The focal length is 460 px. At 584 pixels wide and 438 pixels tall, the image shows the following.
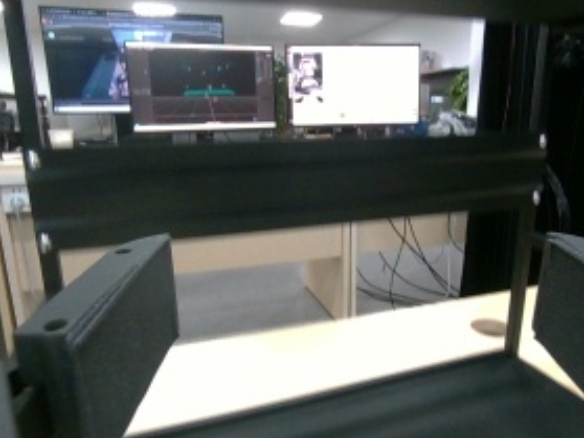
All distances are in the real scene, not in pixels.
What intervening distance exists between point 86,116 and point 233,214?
429.9cm

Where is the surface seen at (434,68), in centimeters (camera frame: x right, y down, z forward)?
(161.3, -170.4, 506.1)

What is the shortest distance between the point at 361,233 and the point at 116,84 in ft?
10.555

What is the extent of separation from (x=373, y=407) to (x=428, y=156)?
17.2cm

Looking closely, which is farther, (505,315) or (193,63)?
(193,63)

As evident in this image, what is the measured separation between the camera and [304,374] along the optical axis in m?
0.373

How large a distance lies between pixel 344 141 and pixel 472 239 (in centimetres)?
132.3

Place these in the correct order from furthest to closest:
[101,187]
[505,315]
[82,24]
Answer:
[82,24] > [505,315] > [101,187]

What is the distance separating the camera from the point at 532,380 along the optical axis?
326 millimetres

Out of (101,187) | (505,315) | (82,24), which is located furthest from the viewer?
(82,24)

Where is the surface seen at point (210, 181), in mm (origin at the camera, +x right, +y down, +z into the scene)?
(-44, -21, 254)

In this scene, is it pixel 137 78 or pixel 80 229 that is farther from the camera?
pixel 137 78

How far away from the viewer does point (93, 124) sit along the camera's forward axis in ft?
13.538

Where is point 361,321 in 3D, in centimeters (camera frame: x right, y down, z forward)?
(7.2, 10.7, 46.8)

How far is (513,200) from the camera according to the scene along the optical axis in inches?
12.50

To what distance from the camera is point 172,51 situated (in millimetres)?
1704

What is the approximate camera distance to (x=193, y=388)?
362 millimetres

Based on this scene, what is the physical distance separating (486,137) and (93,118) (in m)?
4.340

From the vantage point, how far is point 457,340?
0.418 meters

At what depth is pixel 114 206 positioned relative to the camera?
9.51 inches

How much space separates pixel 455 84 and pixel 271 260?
379.2cm

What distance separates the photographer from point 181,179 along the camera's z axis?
0.249m

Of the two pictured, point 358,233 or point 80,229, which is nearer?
point 80,229
